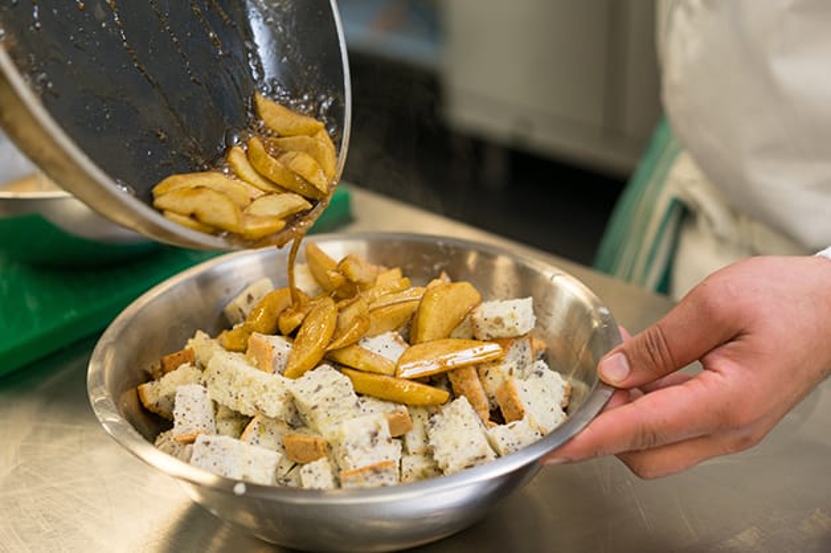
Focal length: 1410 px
Between the point at column 347, row 470 and the point at column 803, row 61, the lens is nearest to the point at column 347, row 470.
Relative to the camera, the bowl rim near column 334, row 498 sits at a depth of 70 cm.
In this image, the depth of the point at column 438, row 441 is roughly 78 cm.
From the lens, the point at column 147, row 57 is about 80 cm away.
